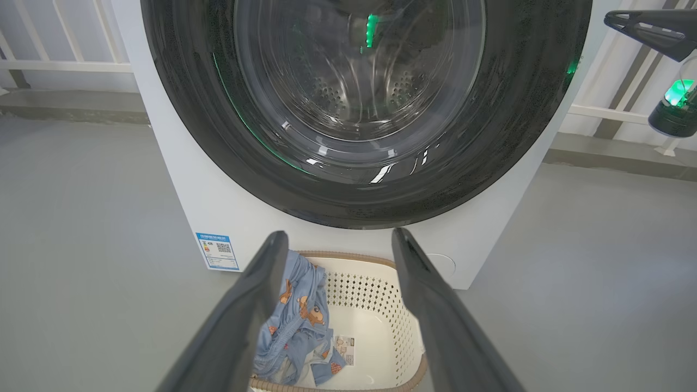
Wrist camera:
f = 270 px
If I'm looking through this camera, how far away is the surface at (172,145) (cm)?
41.0
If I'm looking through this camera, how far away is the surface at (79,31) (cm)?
105.0
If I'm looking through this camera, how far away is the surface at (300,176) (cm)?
40.1
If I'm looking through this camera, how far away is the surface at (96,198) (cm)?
77.3
